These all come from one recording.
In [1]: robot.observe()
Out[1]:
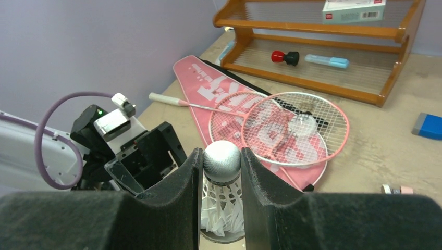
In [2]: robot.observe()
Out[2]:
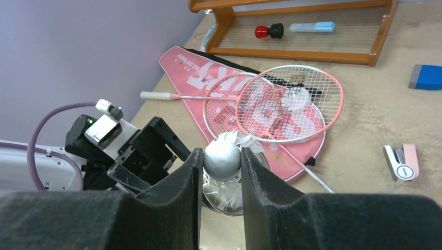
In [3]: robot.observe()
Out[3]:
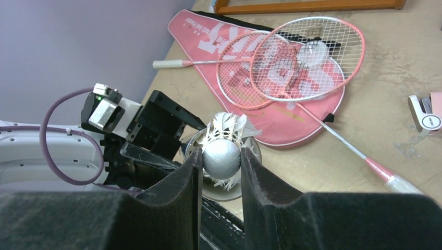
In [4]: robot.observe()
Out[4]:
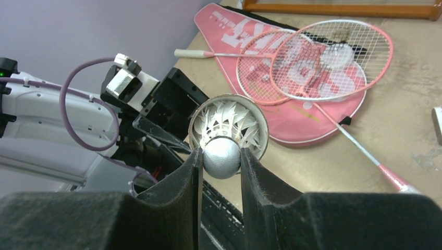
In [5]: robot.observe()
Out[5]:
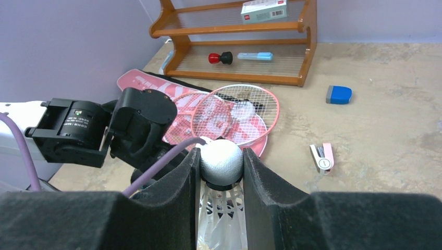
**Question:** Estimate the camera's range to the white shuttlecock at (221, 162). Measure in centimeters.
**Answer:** 12.5 cm

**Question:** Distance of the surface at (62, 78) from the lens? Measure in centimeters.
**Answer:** 73.8 cm

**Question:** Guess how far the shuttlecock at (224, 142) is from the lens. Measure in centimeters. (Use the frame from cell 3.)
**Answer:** 14.4 cm

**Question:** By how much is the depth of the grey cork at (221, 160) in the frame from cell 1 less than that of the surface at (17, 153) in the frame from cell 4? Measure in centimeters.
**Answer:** 53.0 cm

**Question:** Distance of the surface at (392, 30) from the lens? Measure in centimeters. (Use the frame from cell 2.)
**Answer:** 49.7 cm

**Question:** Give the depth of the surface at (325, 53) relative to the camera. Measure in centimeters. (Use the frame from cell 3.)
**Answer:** 45.2 cm

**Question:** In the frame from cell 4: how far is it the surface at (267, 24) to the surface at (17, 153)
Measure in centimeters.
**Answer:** 82.4 cm

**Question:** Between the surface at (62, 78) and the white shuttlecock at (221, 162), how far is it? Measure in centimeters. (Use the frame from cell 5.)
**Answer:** 83.4 cm

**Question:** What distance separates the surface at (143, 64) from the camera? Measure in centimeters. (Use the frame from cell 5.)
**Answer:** 99.2 cm

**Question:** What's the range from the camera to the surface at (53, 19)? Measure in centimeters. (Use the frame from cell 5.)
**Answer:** 68.5 cm

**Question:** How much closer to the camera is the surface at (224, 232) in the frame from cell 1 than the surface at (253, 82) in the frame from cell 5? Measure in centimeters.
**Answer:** 49.8 cm

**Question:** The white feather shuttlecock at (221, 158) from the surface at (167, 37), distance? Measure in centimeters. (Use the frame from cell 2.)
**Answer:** 84.9 cm

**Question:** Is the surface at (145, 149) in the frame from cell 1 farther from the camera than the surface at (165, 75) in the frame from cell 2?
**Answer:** no

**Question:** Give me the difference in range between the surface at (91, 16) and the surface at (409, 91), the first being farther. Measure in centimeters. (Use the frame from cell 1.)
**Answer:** 14.6 cm

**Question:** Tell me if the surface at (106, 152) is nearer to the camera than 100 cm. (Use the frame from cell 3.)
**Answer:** yes

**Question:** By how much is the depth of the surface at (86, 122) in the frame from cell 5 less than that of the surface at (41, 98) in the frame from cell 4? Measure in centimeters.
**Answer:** 9.4 cm

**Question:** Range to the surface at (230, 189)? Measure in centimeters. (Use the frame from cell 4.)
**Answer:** 49.7 cm

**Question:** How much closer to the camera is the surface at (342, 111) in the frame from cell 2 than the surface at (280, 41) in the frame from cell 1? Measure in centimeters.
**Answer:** 30.5 cm

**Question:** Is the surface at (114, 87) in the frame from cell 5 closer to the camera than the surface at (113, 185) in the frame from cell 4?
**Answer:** no

